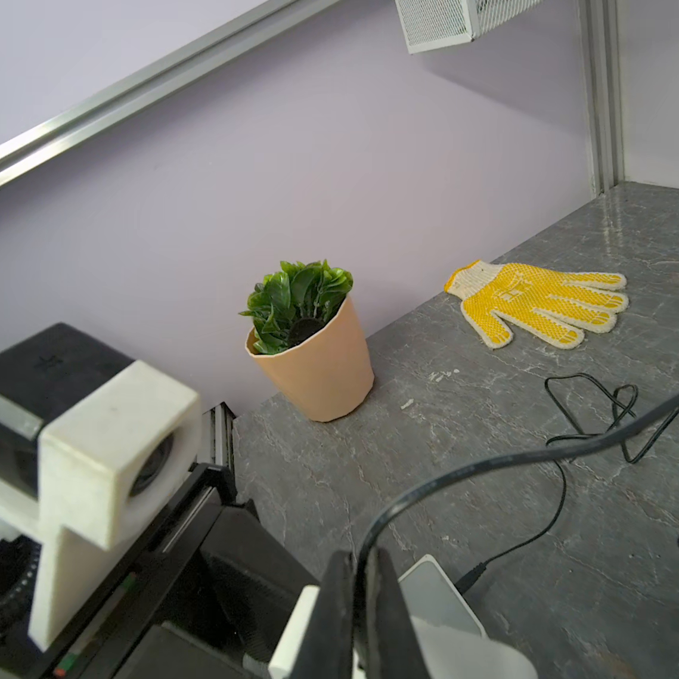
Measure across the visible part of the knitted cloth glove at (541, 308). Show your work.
Actual size ≈ 18.0 cm
Edge pixels: (462, 302), (614, 315)
Size in pixels = sqrt((614 - 462)^2 + (315 - 302)^2) = 153 px
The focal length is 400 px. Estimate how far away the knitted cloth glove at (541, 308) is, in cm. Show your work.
Distance = focal length * actual size / size in pixels = 400 * 18.0 / 153 = 47.1 cm
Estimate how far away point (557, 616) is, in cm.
26.5
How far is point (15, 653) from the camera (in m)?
0.142
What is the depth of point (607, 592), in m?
0.263
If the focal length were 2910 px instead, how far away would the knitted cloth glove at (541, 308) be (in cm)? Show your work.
Distance = focal length * actual size / size in pixels = 2910 * 18.0 / 153 = 342.4 cm
